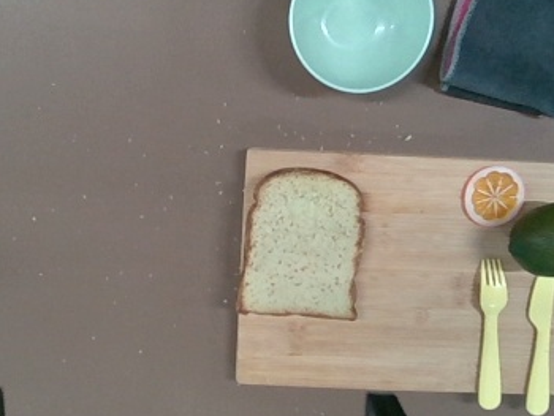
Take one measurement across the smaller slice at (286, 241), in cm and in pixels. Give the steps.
Real size: about 11.1 cm
Opposite edges: (245, 237), (362, 249)
Size in pixels = sqrt((362 - 245)^2 + (249 - 237)^2) = 118 px
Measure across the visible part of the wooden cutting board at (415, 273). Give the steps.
Real size: about 23.5 cm
Opposite edges: (411, 390), (420, 157)
Size in pixels = sqrt((420 - 411)^2 + (390 - 157)^2) = 233 px
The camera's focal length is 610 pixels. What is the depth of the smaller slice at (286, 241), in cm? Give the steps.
Distance = focal length * real size / size in pixels = 610 * 11.1 / 118 = 57.4 cm
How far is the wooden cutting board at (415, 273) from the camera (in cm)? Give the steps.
Distance = focal length * real size / size in pixels = 610 * 23.5 / 233 = 61.5 cm
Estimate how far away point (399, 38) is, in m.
0.53
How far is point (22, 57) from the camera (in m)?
0.56
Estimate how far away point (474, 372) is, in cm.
60.7
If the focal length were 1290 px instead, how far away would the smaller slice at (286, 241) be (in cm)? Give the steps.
Distance = focal length * real size / size in pixels = 1290 * 11.1 / 118 = 121.3 cm
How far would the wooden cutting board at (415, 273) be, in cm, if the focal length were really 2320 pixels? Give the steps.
Distance = focal length * real size / size in pixels = 2320 * 23.5 / 233 = 234.0 cm
